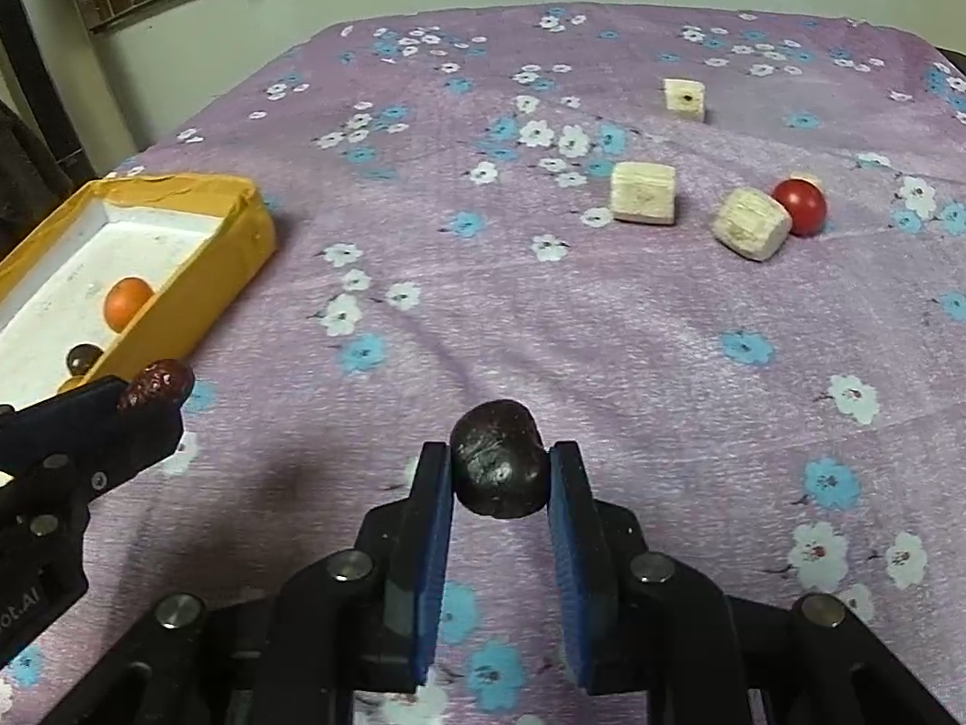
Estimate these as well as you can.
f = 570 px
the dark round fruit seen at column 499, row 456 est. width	1.9 cm
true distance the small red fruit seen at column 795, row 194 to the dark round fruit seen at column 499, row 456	21.9 cm
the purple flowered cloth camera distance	16.7 cm
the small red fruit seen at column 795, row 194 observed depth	24.5 cm
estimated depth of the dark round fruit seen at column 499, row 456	10.7 cm
